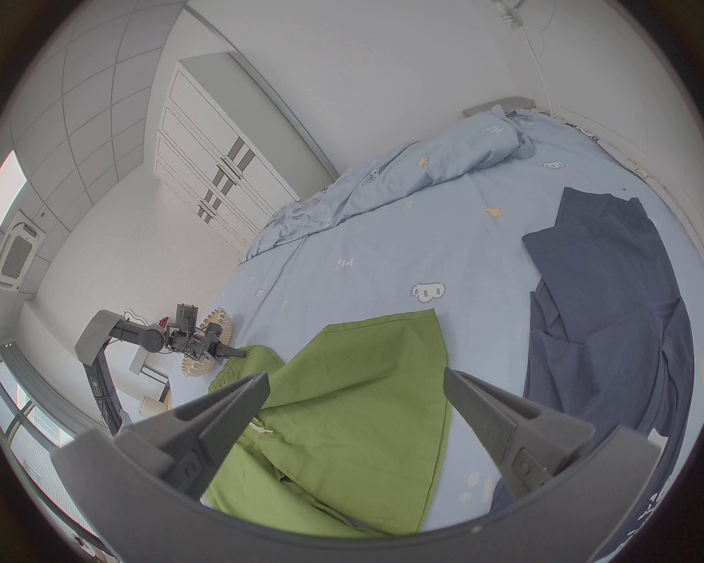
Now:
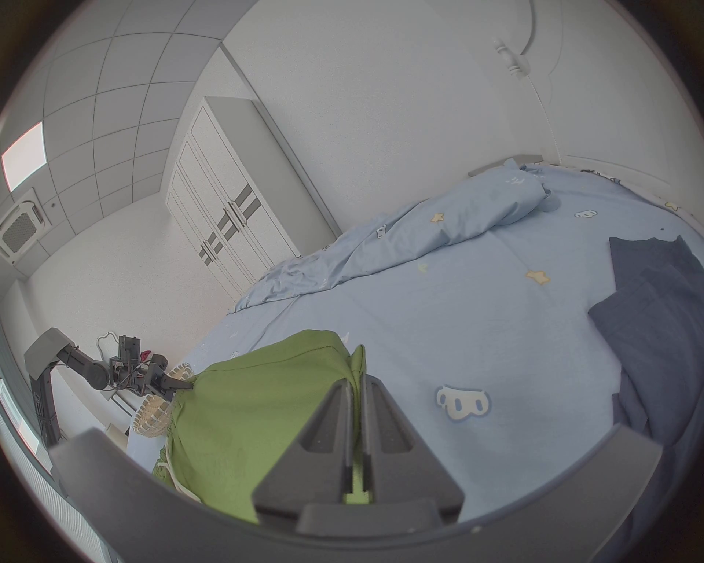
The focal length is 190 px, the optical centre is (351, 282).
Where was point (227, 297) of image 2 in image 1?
[231, 250]
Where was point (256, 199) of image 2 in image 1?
[249, 150]
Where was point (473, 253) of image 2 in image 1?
[450, 192]
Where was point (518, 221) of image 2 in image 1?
[493, 166]
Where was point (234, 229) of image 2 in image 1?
[231, 183]
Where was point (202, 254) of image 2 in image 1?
[201, 213]
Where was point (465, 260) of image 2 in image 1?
[443, 198]
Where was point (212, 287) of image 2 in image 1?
[215, 243]
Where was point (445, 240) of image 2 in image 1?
[429, 181]
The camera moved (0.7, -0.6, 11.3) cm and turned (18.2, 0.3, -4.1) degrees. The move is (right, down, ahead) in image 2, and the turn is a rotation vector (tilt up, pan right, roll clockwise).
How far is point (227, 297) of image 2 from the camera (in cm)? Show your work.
Same point in image 1: (231, 250)
Lens distortion: too large to triangulate
Depth ≈ 221.6 cm
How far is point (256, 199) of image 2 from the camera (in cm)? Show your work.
Same point in image 1: (249, 150)
Lens distortion: too large to triangulate
Depth ≈ 119.2 cm
